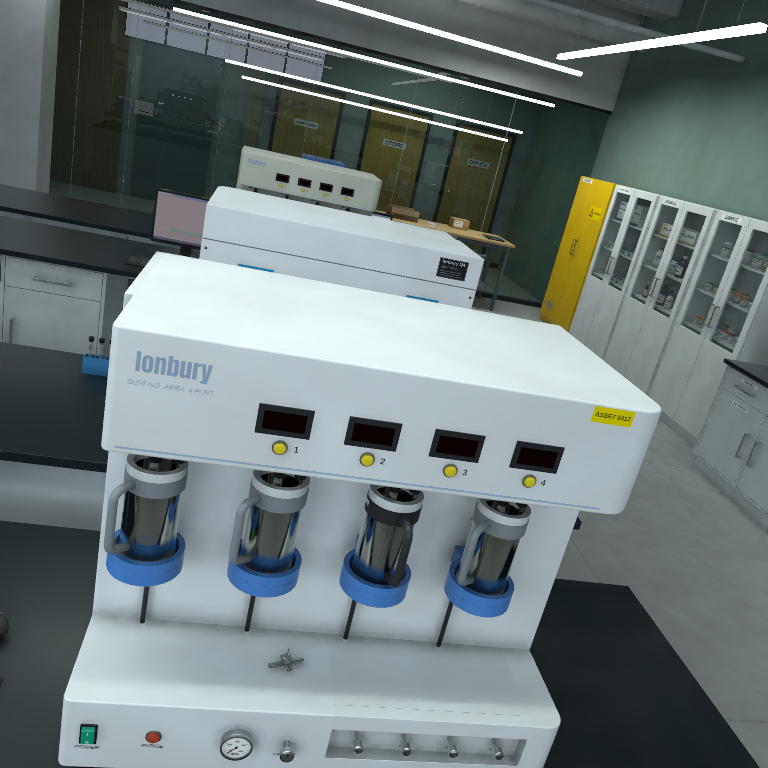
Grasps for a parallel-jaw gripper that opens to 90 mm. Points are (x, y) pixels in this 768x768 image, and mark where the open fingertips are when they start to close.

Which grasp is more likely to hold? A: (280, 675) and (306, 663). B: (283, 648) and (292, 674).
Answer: B

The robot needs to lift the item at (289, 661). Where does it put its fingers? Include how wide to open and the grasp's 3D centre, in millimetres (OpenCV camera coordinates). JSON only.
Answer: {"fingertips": [[273, 669], [298, 655]], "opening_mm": 53, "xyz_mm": [-156, 446, 1147]}

